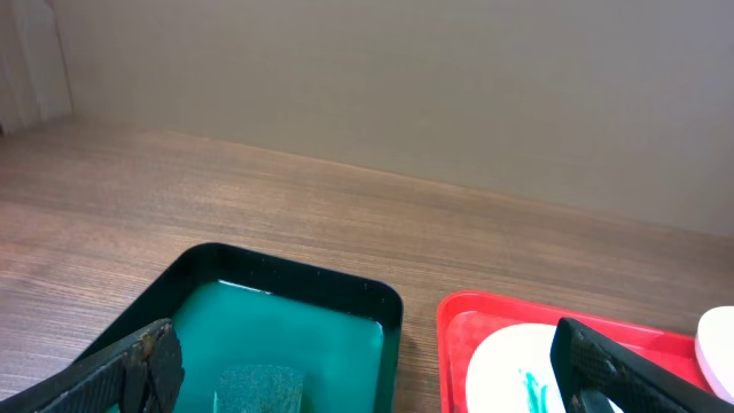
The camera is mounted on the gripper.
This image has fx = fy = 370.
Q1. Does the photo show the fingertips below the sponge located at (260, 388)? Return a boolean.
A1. false

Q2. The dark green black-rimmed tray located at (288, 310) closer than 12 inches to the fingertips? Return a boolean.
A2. true

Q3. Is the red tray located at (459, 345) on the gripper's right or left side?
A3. right

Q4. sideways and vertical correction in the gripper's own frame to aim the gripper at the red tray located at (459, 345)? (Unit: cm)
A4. 7.8 centimetres right; 17.6 centimetres down

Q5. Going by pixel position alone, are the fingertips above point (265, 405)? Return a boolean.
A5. true

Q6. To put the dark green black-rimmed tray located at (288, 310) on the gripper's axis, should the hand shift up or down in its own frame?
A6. down

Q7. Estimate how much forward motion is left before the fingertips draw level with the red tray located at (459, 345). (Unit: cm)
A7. 16.5 centimetres

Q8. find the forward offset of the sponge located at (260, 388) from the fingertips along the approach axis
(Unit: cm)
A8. 8.4 centimetres

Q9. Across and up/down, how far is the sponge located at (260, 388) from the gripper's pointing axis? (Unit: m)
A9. 0.066 metres left; 0.127 metres down

